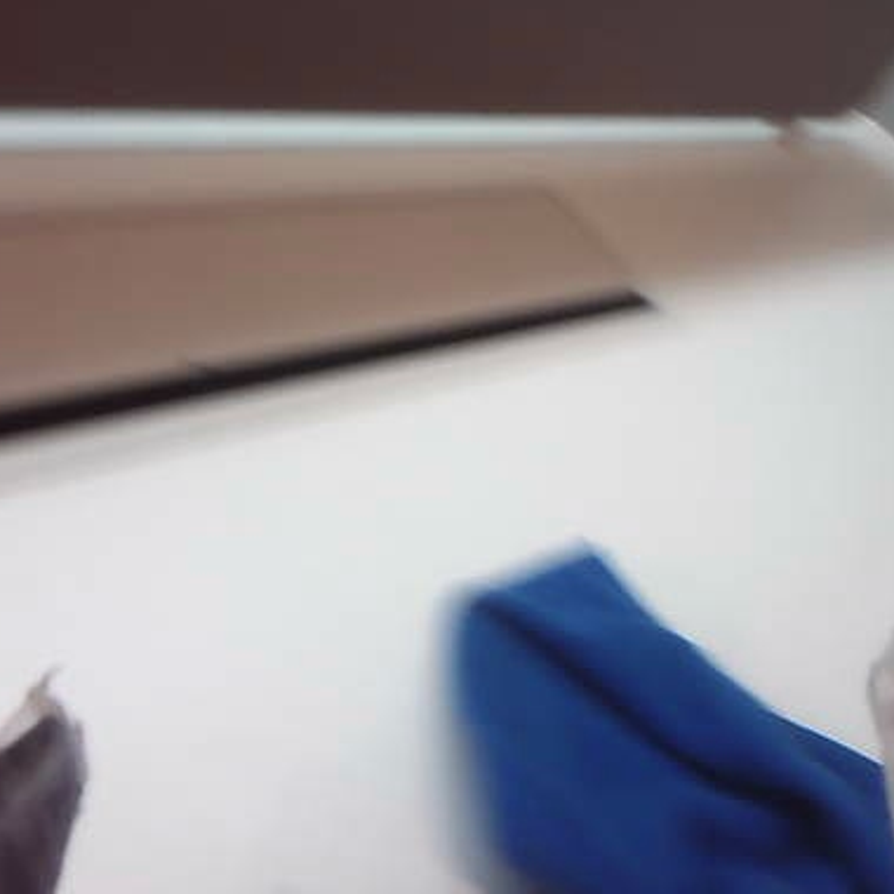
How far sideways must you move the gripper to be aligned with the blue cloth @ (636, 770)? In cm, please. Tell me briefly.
From here, 2 centimeters right.
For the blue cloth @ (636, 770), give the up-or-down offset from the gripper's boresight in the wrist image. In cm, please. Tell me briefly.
About 19 centimeters down.
